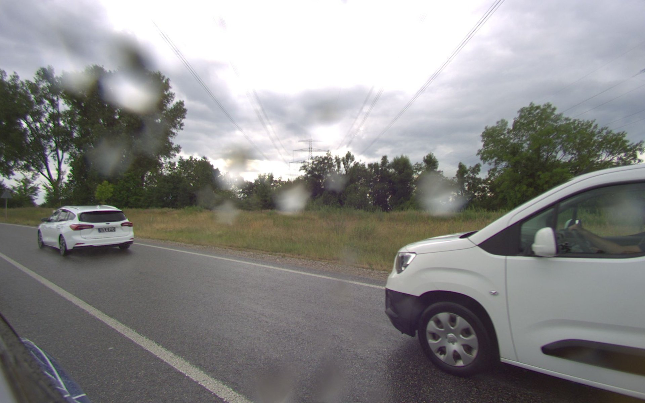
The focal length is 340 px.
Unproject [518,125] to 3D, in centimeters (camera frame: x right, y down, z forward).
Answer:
(2465, -886, 4103)

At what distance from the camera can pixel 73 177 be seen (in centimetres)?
7711

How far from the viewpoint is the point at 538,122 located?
3653cm

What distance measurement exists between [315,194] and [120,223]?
46074mm

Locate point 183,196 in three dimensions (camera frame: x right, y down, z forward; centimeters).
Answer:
(-2384, -66, 5985)

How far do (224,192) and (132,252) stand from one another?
150 ft

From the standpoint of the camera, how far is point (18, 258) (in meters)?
9.61

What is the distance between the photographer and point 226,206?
176 ft

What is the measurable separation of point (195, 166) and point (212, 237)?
48.9 metres

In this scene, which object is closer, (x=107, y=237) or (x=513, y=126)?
(x=107, y=237)

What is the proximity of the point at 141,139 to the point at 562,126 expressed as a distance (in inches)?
2719

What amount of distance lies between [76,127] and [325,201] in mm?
64313

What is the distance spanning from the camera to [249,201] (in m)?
53.4

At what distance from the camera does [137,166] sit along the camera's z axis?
221 ft

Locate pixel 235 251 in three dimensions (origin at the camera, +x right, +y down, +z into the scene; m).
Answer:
(-2.59, 1.58, 10.61)

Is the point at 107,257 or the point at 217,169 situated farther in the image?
the point at 217,169

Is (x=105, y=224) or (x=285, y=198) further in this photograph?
(x=285, y=198)

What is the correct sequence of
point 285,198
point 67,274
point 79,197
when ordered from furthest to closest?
point 79,197
point 285,198
point 67,274

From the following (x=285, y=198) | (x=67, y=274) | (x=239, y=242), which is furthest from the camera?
(x=285, y=198)

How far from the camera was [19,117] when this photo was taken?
72.2m

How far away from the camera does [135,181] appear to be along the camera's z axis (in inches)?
2576

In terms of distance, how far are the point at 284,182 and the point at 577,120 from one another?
47.5m

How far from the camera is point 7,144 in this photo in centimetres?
7189
